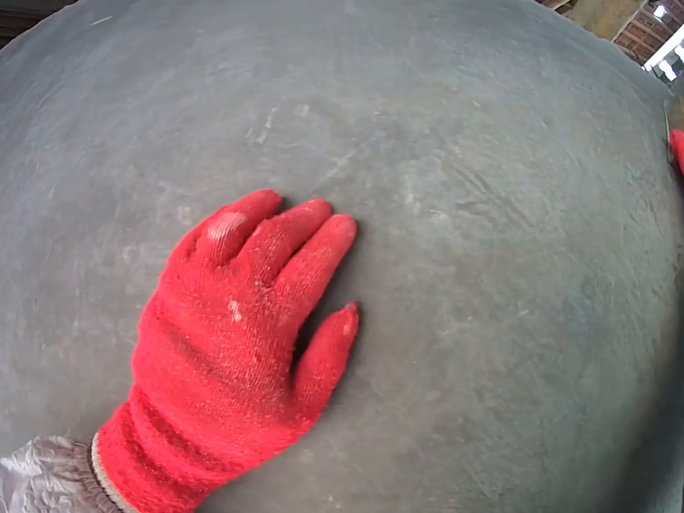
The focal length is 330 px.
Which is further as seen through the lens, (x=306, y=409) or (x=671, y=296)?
(x=671, y=296)

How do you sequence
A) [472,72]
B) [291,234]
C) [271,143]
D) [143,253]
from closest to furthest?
[291,234] → [143,253] → [271,143] → [472,72]

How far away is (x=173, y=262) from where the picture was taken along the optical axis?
0.462 ft

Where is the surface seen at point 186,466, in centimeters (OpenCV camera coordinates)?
(-6.8, 8.5, 10.4)

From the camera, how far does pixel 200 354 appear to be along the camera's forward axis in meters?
0.119

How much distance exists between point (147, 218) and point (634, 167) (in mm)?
432

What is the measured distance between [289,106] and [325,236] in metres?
0.118

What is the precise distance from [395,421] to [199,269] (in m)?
0.125

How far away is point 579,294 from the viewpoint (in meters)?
0.182

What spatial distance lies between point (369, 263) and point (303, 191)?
0.060m

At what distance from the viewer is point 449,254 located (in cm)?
18.7

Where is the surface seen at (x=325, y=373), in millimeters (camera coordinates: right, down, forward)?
(-8, 53, 141)

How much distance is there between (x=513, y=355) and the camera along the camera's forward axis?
17.0cm

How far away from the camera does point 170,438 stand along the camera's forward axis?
107 millimetres

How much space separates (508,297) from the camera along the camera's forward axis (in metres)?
0.180

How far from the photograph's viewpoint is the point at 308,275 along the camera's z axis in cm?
14.6

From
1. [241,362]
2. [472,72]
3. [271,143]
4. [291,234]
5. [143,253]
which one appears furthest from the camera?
[472,72]

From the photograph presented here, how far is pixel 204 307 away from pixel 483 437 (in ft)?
0.536

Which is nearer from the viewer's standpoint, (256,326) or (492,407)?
(256,326)

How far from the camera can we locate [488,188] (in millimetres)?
203

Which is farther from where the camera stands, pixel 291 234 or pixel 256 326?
pixel 291 234

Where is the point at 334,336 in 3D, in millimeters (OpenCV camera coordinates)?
(-4, 38, 152)

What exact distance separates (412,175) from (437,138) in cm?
3.9
